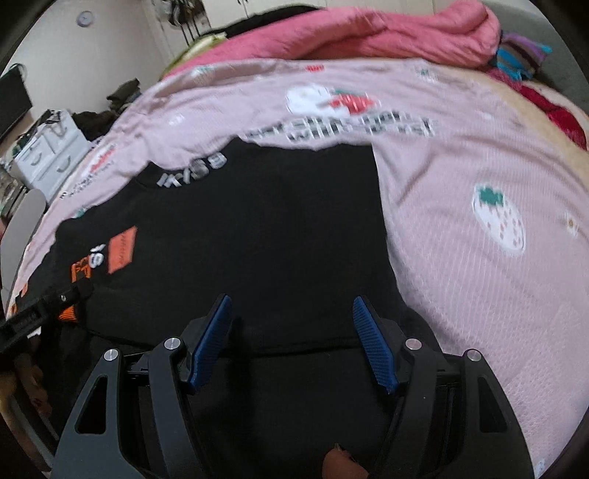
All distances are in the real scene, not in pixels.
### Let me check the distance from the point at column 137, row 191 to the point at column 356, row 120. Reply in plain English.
It's about 29.0 centimeters.

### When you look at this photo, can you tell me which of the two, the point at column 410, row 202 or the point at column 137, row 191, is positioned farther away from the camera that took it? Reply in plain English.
The point at column 137, row 191 is farther.

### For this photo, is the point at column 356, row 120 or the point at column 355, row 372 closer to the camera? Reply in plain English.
The point at column 355, row 372, by the look of it.

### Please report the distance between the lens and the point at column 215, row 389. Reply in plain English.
The point at column 215, row 389 sits about 10.5 centimeters away.

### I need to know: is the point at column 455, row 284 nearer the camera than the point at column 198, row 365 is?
no

